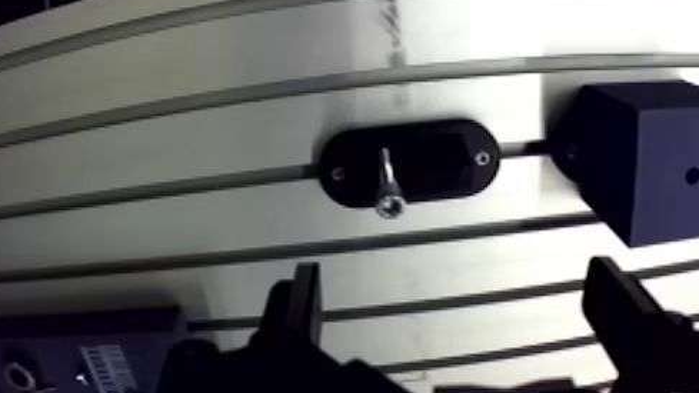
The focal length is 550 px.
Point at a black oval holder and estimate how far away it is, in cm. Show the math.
Position in the image: (409, 166)
Endpoints: (318, 177), (501, 158)
Size in the image = sqrt((501 - 318)**2 + (177 - 158)**2) = 184 px
Physical size ~ 10.5 cm
Depth = focal length * physical size / size in the image = 550 * 10.5 / 184 = 31.4 cm
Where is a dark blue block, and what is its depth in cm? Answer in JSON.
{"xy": [656, 159], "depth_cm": 24.5}
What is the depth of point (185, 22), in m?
0.29
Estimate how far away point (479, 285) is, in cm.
35.1
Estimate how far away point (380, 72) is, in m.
0.30
